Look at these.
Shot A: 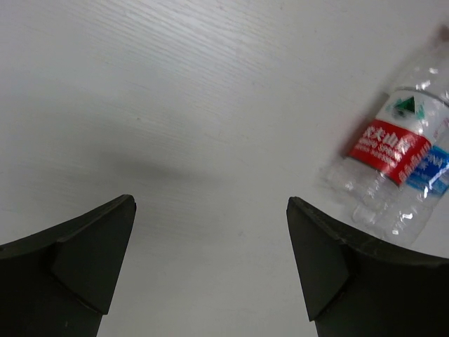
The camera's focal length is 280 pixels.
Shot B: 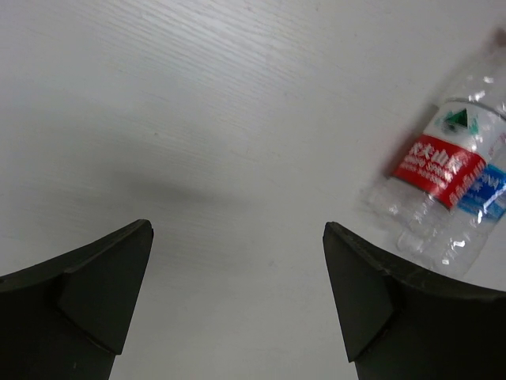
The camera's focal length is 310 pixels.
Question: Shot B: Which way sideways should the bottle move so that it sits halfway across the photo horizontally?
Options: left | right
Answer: left

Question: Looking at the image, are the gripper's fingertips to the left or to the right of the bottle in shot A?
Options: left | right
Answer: left

